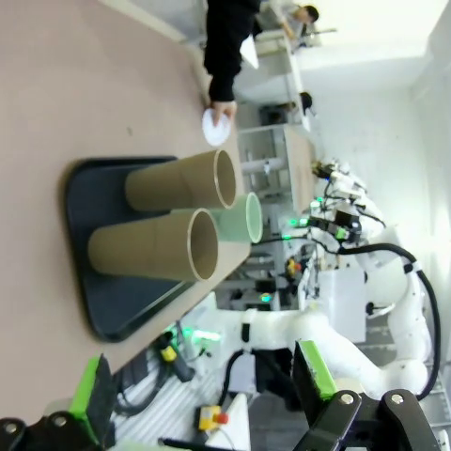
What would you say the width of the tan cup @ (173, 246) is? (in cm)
7.0 centimetres
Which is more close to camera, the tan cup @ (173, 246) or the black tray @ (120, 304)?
the tan cup
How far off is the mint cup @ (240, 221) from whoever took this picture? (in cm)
55.5 centimetres
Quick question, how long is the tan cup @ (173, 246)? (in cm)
16.6 centimetres
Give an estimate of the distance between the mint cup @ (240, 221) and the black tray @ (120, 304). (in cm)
23.2 centimetres
